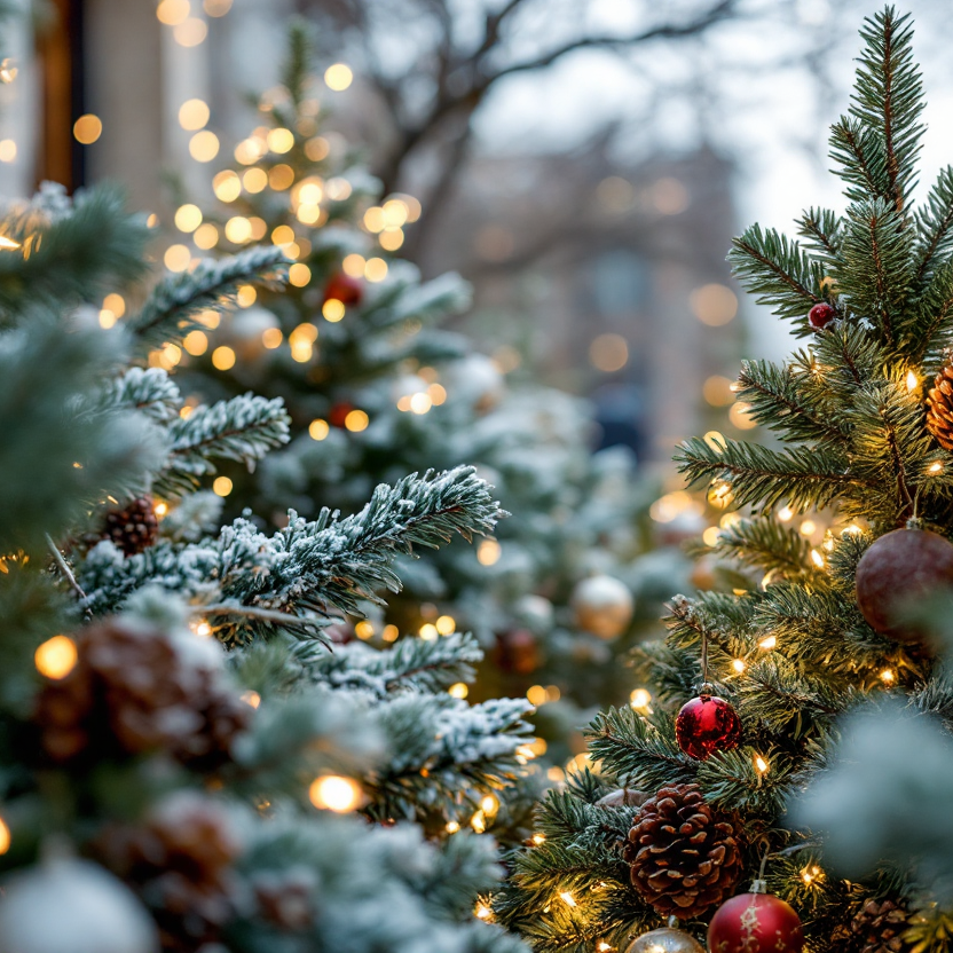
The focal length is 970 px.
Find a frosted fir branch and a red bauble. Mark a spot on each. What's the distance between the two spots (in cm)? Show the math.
Frosted fir branch: pixel (300, 554), depth ≈ 50.6 cm
Red bauble: pixel (905, 579), depth ≈ 46.8 cm
Gap in the image plane ≈ 30.4 cm
Depth gap = 50.6 - 46.8 = 3.8 cm
Straight-line distance = √(gap in the image plane² + depth gap²) = √(30.4² + 3.8²) = 30.6 cm
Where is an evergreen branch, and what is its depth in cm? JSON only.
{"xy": [766, 472], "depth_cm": 54.7}
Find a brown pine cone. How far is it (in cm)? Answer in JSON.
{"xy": [141, 700], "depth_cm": 35.5}
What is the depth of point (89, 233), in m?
0.387
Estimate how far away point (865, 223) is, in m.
0.511
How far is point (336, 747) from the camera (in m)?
0.347
